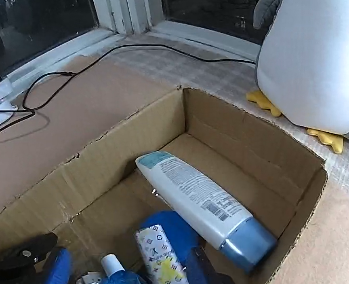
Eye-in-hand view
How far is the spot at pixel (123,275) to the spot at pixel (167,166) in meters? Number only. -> 0.101
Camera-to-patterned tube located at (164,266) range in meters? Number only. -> 0.162
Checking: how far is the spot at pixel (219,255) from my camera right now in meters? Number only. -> 0.190
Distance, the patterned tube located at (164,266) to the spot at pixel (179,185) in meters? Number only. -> 0.067
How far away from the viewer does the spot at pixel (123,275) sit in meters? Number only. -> 0.158
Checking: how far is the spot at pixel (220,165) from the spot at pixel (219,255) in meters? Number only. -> 0.096
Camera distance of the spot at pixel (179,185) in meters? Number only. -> 0.203
